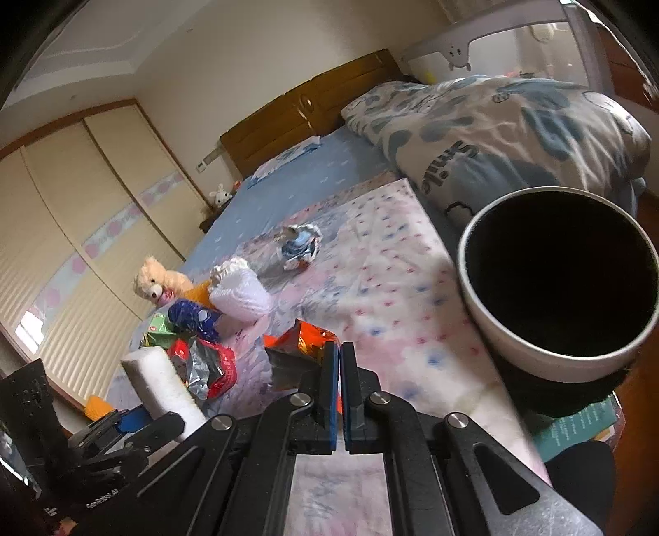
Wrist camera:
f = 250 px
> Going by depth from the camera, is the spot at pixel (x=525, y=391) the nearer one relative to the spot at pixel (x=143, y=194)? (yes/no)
Yes.
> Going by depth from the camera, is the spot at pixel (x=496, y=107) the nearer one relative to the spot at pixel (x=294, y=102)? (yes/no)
Yes.
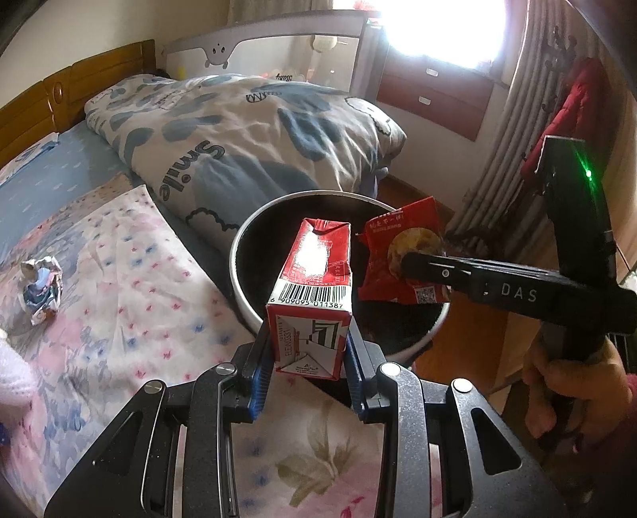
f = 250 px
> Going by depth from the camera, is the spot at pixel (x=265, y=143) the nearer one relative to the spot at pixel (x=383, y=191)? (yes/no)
Yes.
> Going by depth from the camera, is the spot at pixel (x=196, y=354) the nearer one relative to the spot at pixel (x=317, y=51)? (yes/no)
Yes.
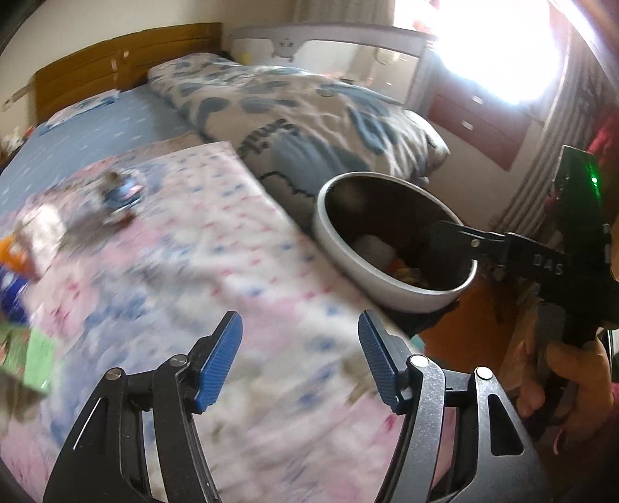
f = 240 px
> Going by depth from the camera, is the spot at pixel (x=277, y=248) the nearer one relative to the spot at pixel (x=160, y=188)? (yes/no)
Yes.
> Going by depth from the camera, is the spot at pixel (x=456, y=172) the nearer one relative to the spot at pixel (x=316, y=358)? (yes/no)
No.
